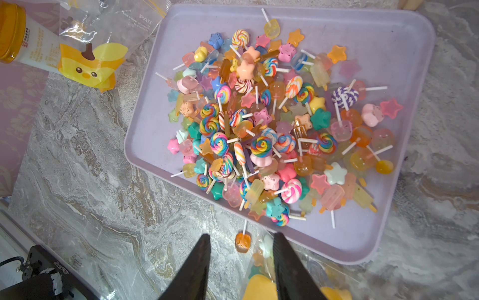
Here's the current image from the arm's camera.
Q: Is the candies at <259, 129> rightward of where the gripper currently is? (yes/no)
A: Yes
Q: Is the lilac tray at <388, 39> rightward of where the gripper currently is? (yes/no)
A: Yes
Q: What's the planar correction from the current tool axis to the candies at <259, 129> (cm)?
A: 2.0 centimetres right, 2.2 centimetres up
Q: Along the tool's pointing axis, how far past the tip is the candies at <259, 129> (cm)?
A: ~10.8 centimetres
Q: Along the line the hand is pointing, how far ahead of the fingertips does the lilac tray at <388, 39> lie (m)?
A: ~0.168 metres
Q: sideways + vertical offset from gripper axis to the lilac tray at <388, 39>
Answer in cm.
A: 17.4 centimetres right, 10.6 centimetres up
